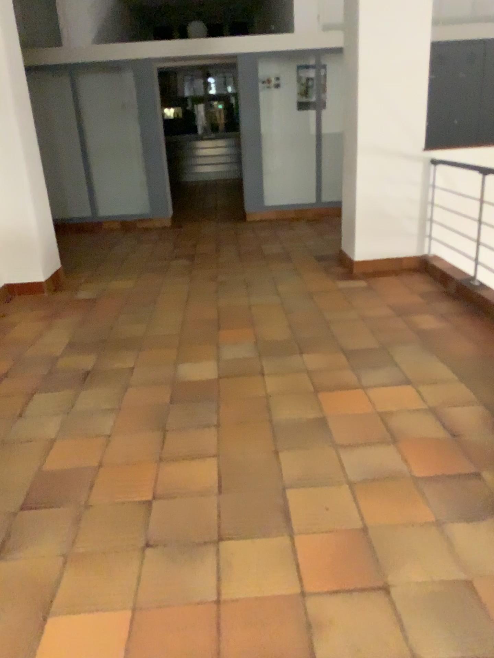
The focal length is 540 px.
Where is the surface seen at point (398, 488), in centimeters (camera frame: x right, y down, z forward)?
(58, 63, 205)

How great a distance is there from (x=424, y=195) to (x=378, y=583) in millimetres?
3809

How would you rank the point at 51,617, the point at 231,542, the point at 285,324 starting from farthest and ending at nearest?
the point at 285,324 → the point at 231,542 → the point at 51,617

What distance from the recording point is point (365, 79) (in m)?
4.35

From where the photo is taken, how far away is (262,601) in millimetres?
1612

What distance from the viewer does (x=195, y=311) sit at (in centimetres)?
410

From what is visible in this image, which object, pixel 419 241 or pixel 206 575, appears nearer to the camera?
pixel 206 575

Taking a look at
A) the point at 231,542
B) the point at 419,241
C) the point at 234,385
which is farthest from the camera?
the point at 419,241

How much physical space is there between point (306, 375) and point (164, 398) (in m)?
0.78

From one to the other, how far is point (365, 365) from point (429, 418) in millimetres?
643

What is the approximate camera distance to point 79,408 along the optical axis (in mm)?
2795

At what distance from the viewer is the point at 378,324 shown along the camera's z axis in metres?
3.66

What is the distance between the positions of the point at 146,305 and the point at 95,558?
104 inches

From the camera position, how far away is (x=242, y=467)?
7.31ft

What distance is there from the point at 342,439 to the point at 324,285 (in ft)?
7.71

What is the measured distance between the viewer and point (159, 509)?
6.61ft

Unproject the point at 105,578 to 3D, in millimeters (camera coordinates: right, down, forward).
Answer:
(-448, 819, 1724)

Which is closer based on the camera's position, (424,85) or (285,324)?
(285,324)

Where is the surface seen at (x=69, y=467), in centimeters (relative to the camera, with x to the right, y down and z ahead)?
(-75, 62, 230)

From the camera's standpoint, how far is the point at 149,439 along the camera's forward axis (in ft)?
8.12

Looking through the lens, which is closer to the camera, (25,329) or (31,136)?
(25,329)

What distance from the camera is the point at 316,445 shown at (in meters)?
2.36

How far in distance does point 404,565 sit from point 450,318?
2298mm
